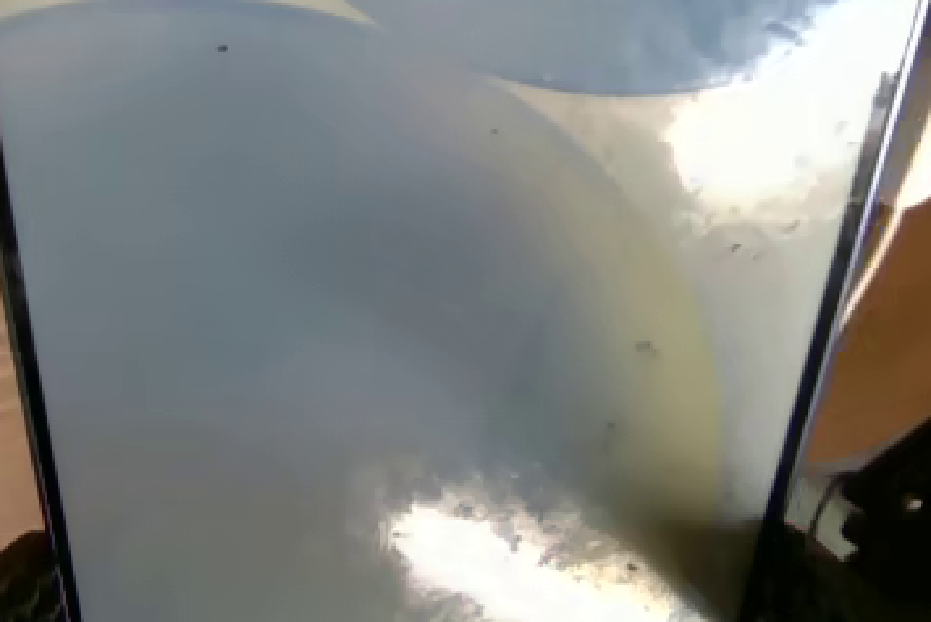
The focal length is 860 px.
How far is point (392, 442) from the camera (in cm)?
8.6
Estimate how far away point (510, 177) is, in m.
0.07
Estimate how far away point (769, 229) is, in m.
0.08
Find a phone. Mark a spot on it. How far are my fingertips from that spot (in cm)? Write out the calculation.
Where the fingertips would meet: at (369, 582), depth ≈ 9.5 cm
Phone: at (436, 72), depth ≈ 7.2 cm
Ahead = object depth − fingertip depth = 7.2 − 9.5 = -2.3 cm
Right of the fingertips ≈ 0.6 cm
Down from the fingertips ≈ -5.1 cm
Distance = √(ahead² + right² + down²) = √((-2.3)² + 0.6² + (-5.1)²) = 5.6 cm
